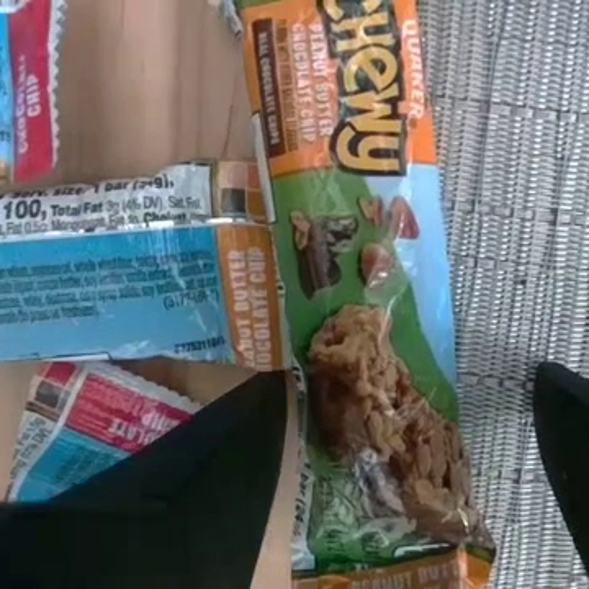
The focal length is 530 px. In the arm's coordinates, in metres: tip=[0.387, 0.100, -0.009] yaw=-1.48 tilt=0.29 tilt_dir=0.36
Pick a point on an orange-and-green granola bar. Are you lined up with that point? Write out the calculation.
Orange-and-green granola bar: pixel (375, 328)
Going straight down, the gripper lands at: (408, 386)
Error right in the image ≈ -0.006 m
Error up in the image ≈ 0.016 m
Image right, in the arm's axes = (cos(yaw), sin(yaw)) = (cos(-1.48), sin(-1.48)) = (0.091, -0.996)
Image up, in the arm's axes = (-sin(yaw), cos(yaw)) = (0.996, 0.091)
Move = error right × image right + error up × image up = -0.006 × (0.091, -0.996) + 0.016 × (0.996, 0.091) = (0.015, 0.007) m
New position = tip + move = (0.387, 0.100) + (0.015, 0.007) = (0.402, 0.107) m
Distance to move = √(0.015² + 0.007²) = 0.017 m
Lined up (within 0.02 m)? 0.017 < 0.02, so yes
